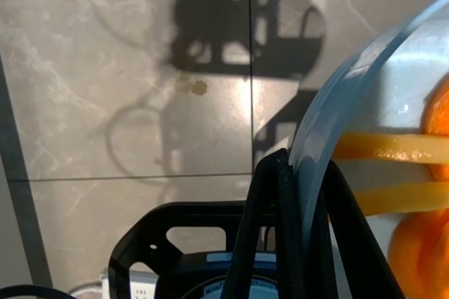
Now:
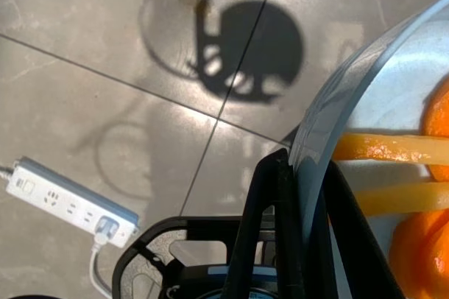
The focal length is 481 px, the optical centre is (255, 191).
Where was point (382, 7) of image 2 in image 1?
[361, 14]
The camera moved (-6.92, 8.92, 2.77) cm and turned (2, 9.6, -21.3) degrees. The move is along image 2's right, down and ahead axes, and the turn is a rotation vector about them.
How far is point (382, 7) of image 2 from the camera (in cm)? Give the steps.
Match in image 1: (361, 14)
Lens distortion: small
Without the rotation = (361, 14) rotated by (-2, -9.6, 21.3) degrees = (331, 72)
Parallax in y = 72 - 7 = 65 px
Pixels from centre = 72 - 191 = -119 px
Depth = (focal length * move down - pixels from centre * move ahead) / parallax = (481 * 8.92 - (-119) * 2.77) / 65 = (4290.52 - (-329.63)) / 65 = 4620.15 / 65 = 71.1 cm
